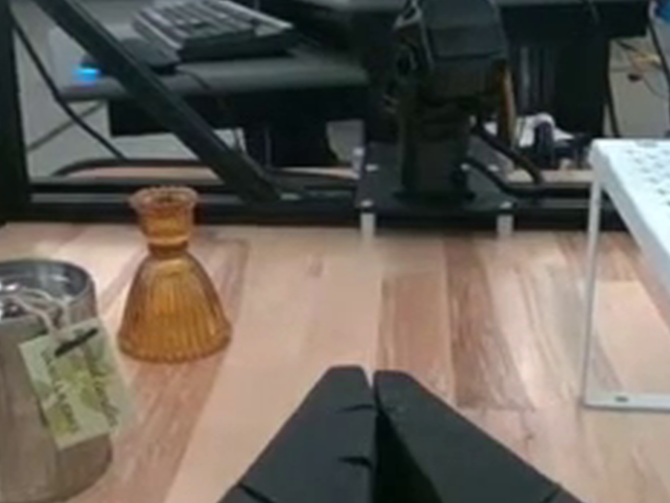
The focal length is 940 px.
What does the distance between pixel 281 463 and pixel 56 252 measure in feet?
2.171

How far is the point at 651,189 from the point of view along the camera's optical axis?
37.7 cm

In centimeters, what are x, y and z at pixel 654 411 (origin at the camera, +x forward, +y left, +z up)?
(48.9, -16.2, -8.2)

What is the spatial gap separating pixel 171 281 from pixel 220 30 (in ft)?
2.278

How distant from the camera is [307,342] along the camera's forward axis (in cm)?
56.0

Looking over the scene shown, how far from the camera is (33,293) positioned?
399 mm

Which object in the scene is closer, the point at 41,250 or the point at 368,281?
the point at 368,281

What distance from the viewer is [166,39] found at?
1.143 metres

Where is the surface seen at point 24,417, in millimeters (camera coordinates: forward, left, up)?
(384, 129, -69)

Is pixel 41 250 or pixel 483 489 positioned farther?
pixel 41 250

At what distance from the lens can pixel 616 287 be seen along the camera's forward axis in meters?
0.642

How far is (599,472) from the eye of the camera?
43.4 cm

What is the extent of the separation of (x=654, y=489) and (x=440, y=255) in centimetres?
29.9

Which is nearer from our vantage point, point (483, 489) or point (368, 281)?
point (483, 489)

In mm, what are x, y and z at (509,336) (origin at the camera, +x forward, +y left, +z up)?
(570, -103, -51)

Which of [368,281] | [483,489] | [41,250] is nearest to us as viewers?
[483,489]

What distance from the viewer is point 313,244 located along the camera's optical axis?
28.50 inches

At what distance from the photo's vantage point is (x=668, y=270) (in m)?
0.309

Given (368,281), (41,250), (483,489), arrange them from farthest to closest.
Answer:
(41,250) > (368,281) > (483,489)

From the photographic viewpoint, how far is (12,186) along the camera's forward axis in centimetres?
77.3

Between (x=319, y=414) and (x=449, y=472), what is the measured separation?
0.67 inches

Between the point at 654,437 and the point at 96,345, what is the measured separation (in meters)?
0.270

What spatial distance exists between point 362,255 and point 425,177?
0.105 m
